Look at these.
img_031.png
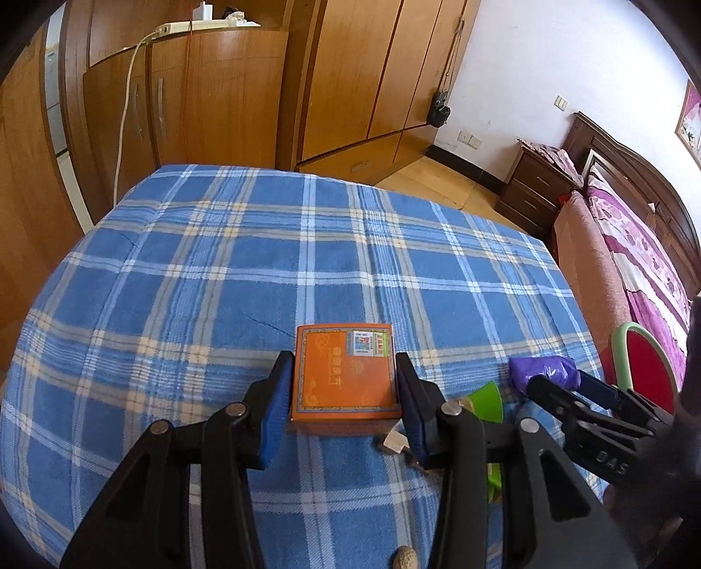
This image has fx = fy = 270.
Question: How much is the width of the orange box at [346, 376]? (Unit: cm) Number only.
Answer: 4.1

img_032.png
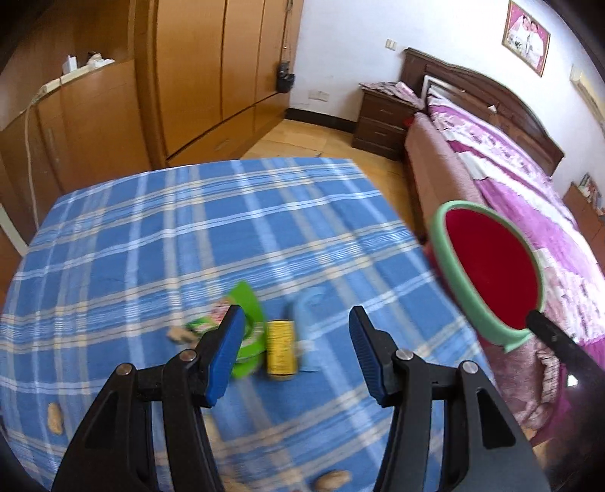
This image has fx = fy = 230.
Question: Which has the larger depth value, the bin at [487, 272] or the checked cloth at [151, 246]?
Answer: bin

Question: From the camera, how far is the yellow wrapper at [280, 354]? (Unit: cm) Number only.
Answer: 14.5

